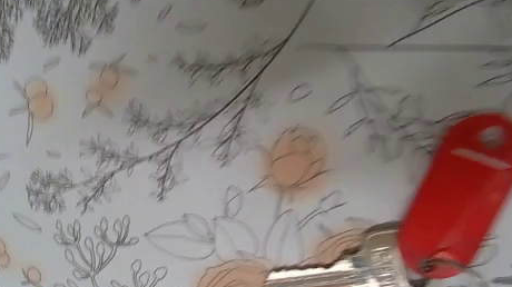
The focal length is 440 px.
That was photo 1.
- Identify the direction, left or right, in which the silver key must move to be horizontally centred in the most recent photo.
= left
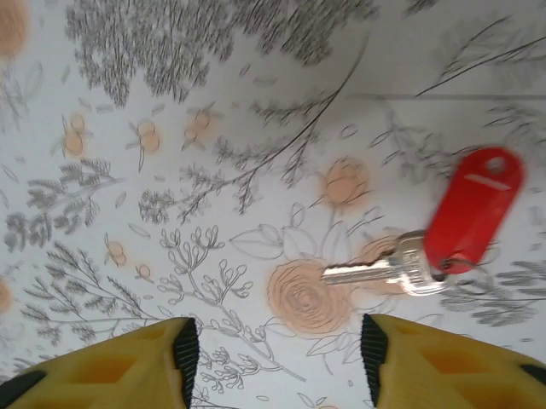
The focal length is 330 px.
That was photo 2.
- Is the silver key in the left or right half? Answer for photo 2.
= right
